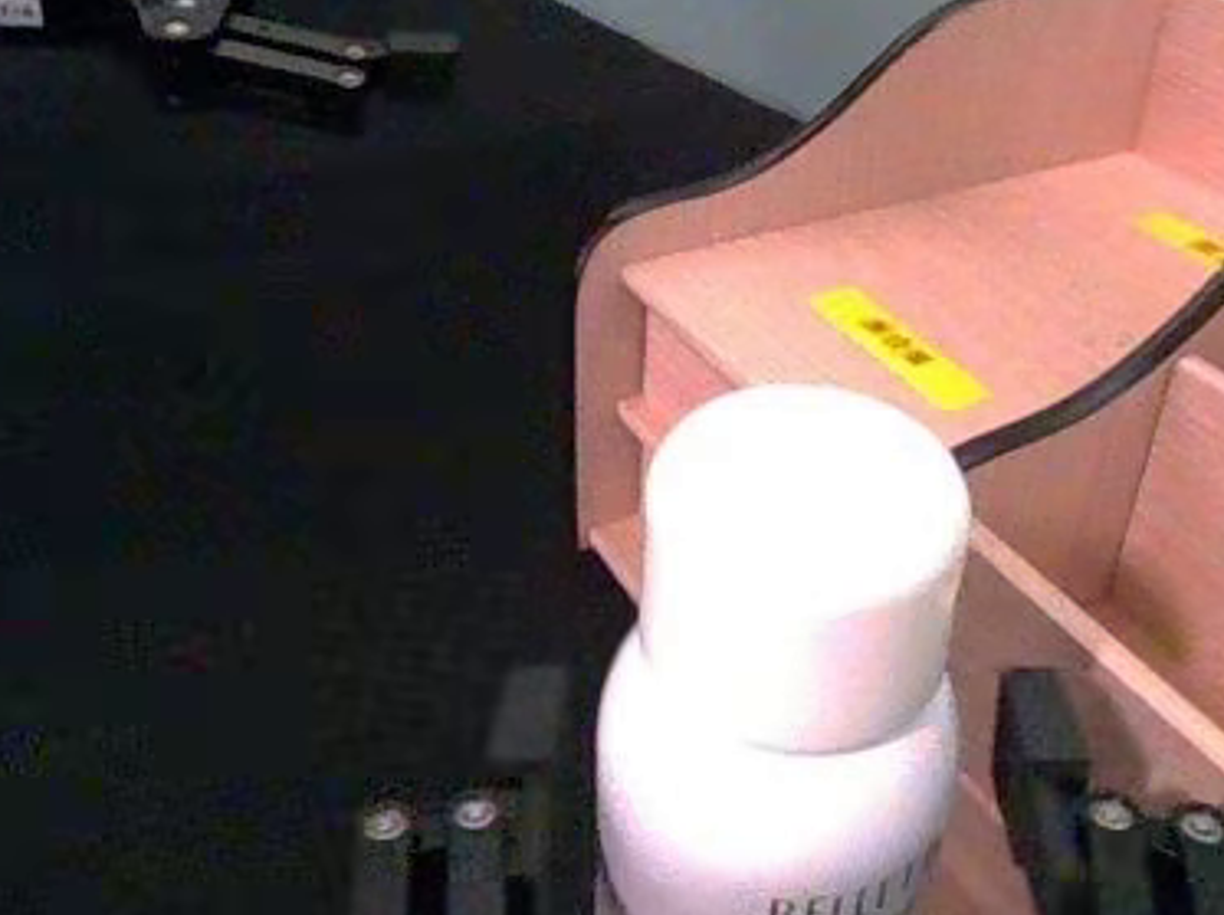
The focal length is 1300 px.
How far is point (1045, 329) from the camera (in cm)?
29.0
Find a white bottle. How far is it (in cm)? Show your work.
Pixel: (779, 713)
Opposite edges: (604, 688), (954, 707)
Size in pixels = sqrt((954 - 604)^2 + (707 - 688)^2) = 351 px
Real size: about 4.0 cm
Distance from the camera = focal length * real size / size in pixels = 1300 * 4.0 / 351 = 14.8 cm
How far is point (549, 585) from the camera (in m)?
0.33
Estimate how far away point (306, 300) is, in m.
0.44
